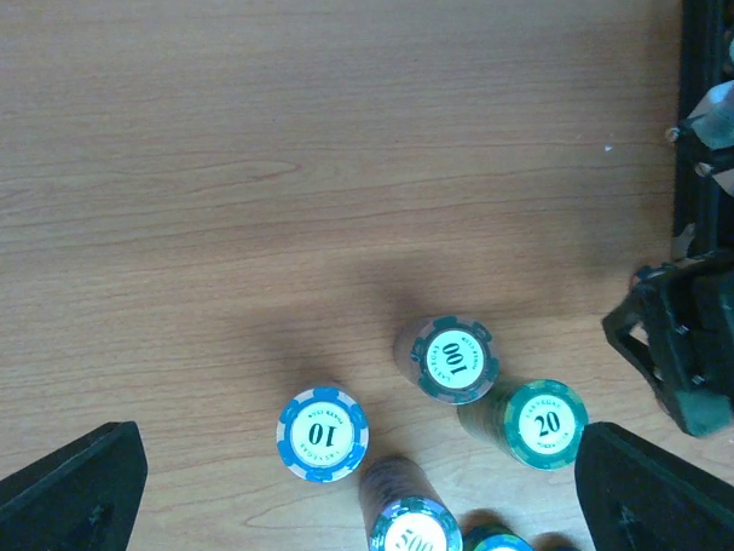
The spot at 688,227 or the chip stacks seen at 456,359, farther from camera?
Seen from the camera, of the spot at 688,227 and the chip stacks seen at 456,359 the further one is the spot at 688,227.

